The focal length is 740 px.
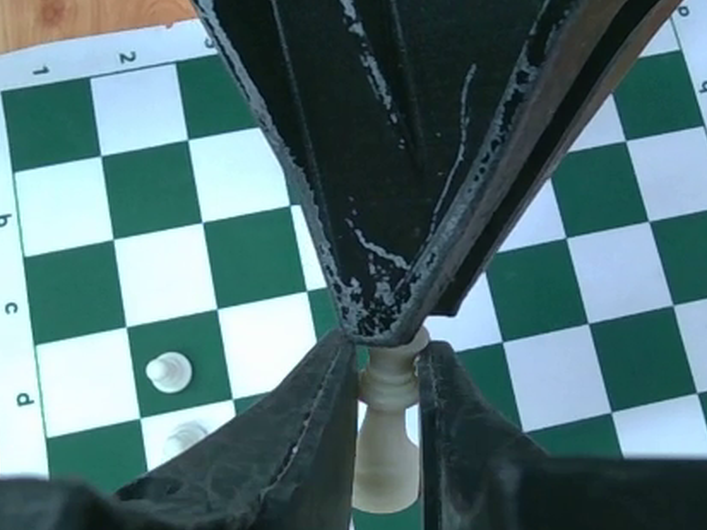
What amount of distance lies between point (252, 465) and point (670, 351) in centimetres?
25.4

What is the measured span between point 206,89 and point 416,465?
22.3 cm

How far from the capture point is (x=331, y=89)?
0.108 meters

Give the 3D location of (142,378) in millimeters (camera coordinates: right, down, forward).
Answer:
(-83, 45, 302)

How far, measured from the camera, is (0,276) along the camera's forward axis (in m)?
0.312

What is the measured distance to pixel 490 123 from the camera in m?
0.095

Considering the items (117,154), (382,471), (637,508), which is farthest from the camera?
(117,154)

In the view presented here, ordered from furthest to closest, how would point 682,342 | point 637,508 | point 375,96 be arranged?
point 682,342 → point 375,96 → point 637,508

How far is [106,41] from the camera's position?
330mm

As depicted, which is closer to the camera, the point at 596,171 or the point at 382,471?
the point at 382,471

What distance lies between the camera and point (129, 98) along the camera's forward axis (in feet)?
1.066

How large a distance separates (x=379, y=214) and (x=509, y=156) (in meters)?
0.024

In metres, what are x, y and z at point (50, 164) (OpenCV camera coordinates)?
(-0.127, -0.042, 0.321)

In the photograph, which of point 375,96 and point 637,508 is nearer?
point 637,508

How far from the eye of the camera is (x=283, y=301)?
12.00 inches

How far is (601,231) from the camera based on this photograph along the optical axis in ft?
0.999

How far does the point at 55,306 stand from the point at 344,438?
0.742 feet

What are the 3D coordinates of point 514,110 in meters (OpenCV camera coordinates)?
(0.020, -0.019, 0.090)

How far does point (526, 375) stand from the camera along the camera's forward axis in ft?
0.966

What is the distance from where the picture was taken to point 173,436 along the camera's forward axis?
0.973 ft

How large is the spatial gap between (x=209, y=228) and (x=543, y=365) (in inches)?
5.87

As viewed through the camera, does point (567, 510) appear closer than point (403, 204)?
Yes

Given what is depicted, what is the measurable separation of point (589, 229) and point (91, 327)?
209 mm
